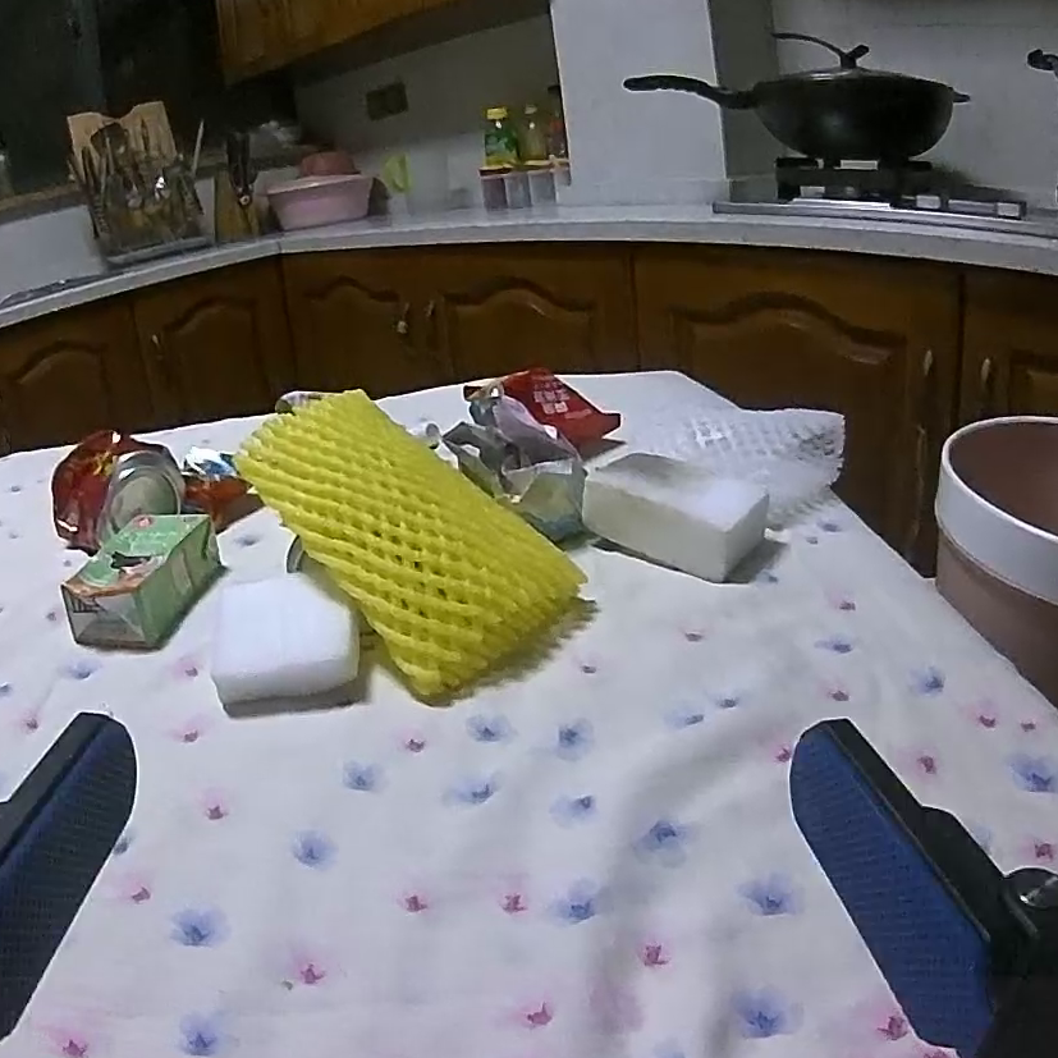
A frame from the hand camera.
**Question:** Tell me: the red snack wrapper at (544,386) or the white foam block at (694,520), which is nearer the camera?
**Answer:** white foam block

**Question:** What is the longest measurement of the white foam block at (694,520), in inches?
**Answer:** 3.4

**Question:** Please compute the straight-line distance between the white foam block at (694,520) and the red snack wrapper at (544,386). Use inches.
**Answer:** 7.6

